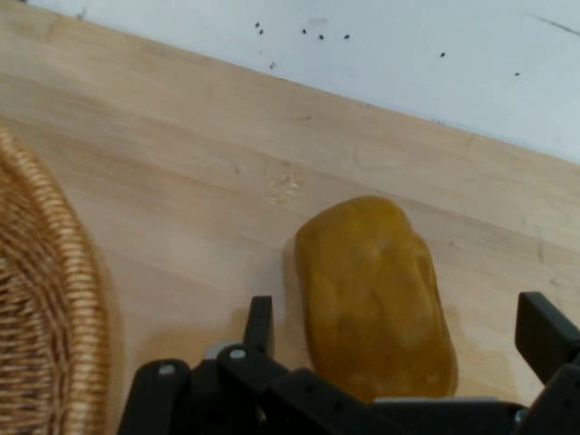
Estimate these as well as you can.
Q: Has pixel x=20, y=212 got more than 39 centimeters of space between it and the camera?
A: no
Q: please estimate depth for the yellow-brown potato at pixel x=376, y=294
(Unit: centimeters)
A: 20.4
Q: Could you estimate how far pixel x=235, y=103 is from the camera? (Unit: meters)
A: 0.290
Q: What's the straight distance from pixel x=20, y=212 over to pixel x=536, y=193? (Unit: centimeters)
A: 24.3
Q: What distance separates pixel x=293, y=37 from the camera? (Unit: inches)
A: 12.8
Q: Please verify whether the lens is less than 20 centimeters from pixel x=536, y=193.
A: no
